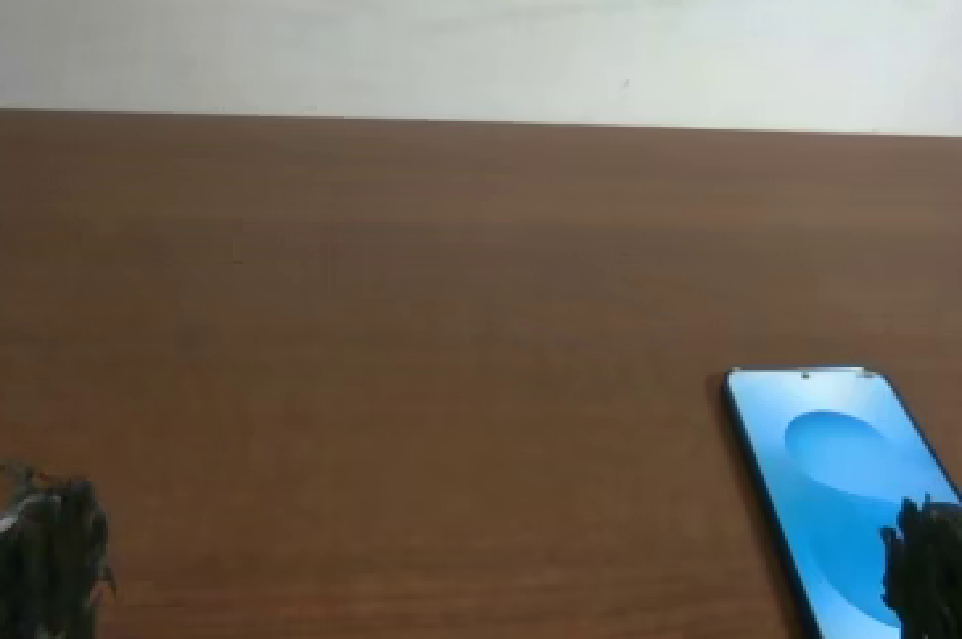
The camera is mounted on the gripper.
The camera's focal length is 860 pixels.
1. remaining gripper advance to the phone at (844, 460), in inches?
~7.7 in
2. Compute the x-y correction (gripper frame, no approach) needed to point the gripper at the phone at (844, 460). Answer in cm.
13.1 cm to the right / 15.6 cm down
